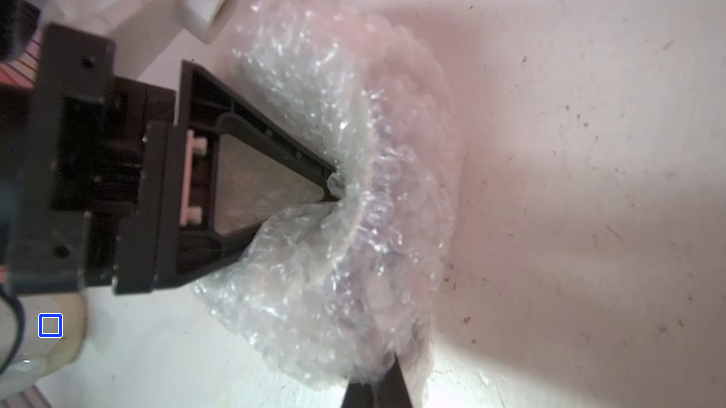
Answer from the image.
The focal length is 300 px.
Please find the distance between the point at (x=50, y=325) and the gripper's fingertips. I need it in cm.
36.8
